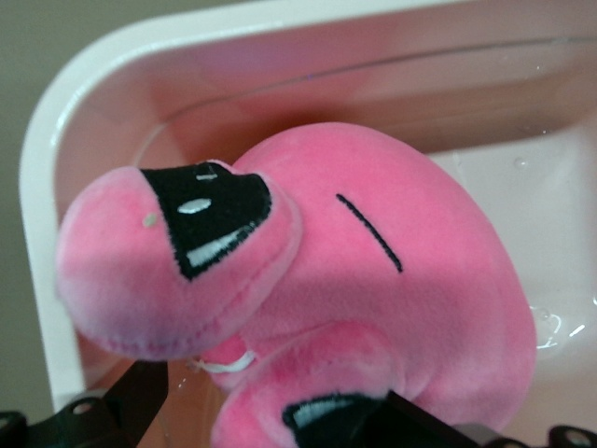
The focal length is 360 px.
Which horizontal and vertical shift centers the end effector on the toy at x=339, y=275, in cm? No need to be exact. I'd say 3 cm right and 4 cm up.
Is the gap between the fingertips and the box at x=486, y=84 smaller than 9 cm? Yes or no? No.
Distance of the toy from the lens, in cm? No need to be exact. The camera is 14 cm from the toy.
